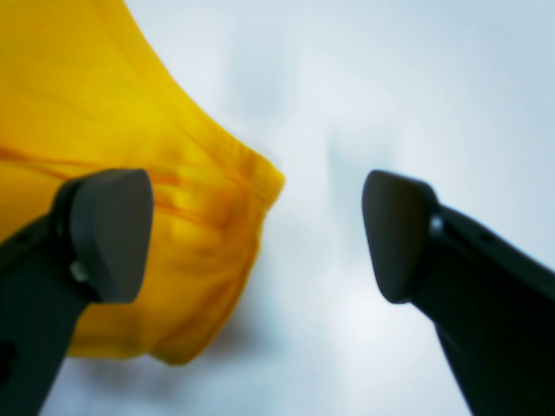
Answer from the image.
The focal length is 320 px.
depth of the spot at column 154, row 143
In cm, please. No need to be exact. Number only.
18

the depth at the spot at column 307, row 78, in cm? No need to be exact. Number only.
22

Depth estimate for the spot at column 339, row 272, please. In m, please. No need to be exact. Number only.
0.20

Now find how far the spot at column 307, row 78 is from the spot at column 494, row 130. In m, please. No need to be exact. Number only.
0.15

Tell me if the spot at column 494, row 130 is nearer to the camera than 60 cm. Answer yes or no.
Yes

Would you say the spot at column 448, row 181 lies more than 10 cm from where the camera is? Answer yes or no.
Yes

